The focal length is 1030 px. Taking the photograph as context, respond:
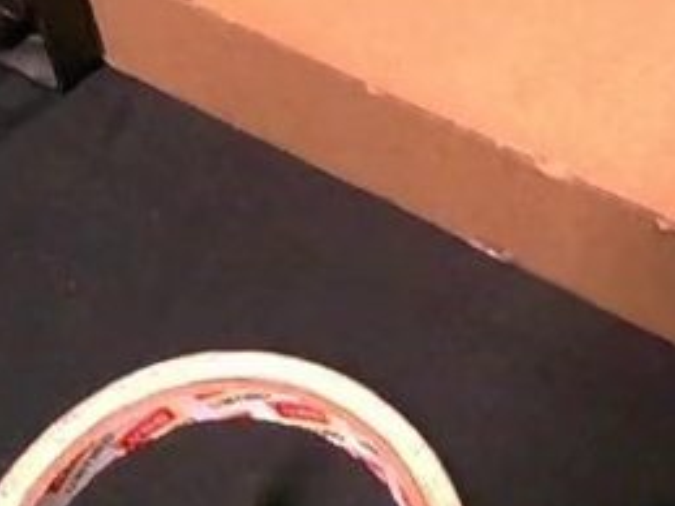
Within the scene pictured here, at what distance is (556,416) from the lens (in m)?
0.211

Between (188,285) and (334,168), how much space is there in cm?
4.5

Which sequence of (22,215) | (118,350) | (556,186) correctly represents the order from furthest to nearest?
(22,215) > (118,350) > (556,186)

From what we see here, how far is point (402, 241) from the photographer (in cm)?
23.8

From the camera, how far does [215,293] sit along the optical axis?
23.2 centimetres

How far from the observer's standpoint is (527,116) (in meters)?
0.259

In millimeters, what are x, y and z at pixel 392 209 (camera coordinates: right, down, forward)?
(13, -10, 243)

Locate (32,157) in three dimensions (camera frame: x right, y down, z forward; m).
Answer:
(-0.074, -0.024, 0.259)

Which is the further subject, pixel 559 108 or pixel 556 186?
pixel 559 108

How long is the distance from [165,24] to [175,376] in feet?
0.286

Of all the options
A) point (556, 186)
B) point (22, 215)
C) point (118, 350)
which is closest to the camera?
point (556, 186)

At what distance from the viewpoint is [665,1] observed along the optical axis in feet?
0.923

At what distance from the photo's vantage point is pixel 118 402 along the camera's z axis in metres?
0.210

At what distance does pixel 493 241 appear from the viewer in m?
0.231

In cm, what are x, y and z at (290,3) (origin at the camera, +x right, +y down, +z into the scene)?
(-1.3, -7.0, 28.6)

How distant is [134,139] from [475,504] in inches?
4.91

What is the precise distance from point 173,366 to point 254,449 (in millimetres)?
24

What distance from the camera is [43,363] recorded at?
0.737 feet

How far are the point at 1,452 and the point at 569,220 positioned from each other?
0.123 metres

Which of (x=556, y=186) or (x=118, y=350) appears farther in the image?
(x=118, y=350)

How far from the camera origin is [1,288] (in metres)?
0.236

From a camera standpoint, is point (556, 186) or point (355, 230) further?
point (355, 230)
